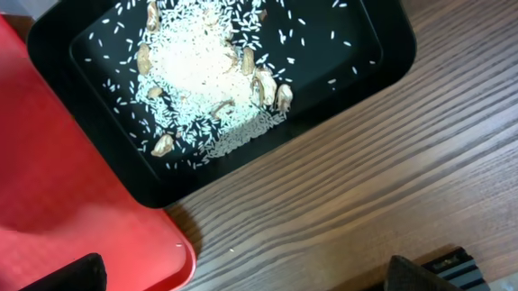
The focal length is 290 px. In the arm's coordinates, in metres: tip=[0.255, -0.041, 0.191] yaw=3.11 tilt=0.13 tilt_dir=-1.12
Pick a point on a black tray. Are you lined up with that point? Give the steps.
Black tray: at (366, 67)
Spot straight below the gripper: (258, 133)
Offset right in the image ≈ 0.094 m
Offset up in the image ≈ 0.063 m
Image right, in the arm's axes = (cos(yaw), sin(yaw)) = (cos(3.11), sin(3.11)) = (-1.000, 0.032)
Image up, in the arm's axes = (-sin(yaw), cos(yaw)) = (-0.032, -1.000)
Move = offset right × image right + offset up × image up = 0.094 × (-1.000, 0.032) + 0.063 × (-0.032, -1.000) = (-0.096, -0.060) m
Goal = tip + move = (0.255, -0.041) + (-0.096, -0.060) = (0.159, -0.101) m
Length of the move = √((-0.096)² + (-0.060)²) = 0.113 m
Lined up (within 0.02 m)? 0.113 ≥ 0.02, so no
